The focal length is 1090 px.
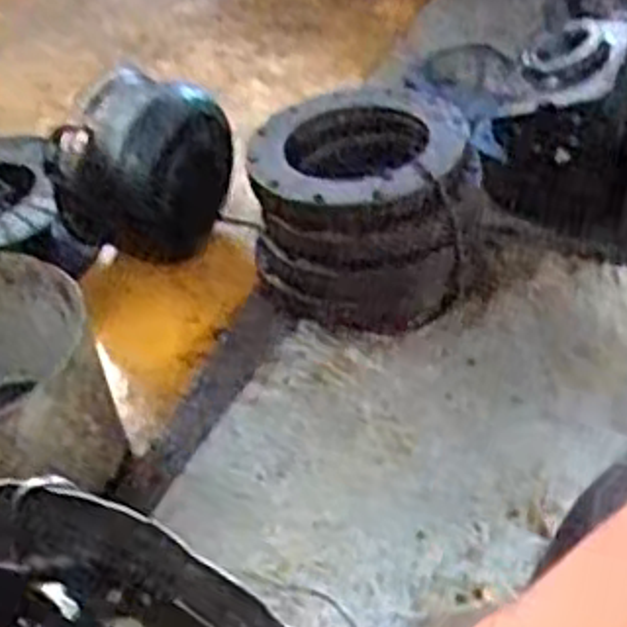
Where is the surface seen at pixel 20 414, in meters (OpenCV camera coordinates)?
(-0.258, 0.089, 0.974)

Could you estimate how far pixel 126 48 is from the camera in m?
1.839

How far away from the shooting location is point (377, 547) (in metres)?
1.011

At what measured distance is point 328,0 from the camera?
1.961m

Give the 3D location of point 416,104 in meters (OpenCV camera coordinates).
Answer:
(0.121, -0.245, 1.281)

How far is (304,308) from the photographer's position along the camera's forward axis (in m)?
1.223

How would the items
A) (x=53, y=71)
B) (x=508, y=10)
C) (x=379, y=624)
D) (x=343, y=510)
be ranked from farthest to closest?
(x=508, y=10), (x=53, y=71), (x=343, y=510), (x=379, y=624)

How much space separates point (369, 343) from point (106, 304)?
0.344 m

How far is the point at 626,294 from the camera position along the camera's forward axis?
4.050 feet

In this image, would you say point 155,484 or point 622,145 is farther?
point 622,145

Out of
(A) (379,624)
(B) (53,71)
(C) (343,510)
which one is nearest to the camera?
(A) (379,624)

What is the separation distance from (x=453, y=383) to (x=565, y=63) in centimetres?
44.0

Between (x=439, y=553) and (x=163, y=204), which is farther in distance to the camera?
(x=163, y=204)

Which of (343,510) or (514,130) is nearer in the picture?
(343,510)

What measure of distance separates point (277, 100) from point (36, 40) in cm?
43.0

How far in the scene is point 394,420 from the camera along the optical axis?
1125mm

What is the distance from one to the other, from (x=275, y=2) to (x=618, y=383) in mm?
1149

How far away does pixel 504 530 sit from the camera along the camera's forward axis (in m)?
1.023

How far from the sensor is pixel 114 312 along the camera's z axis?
53.36 inches

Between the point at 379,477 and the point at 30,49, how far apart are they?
104.3 cm

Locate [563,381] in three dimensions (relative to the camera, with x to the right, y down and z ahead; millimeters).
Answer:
(265, 72, 1151)

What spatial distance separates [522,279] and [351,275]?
0.205 meters

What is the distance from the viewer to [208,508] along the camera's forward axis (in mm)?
1023
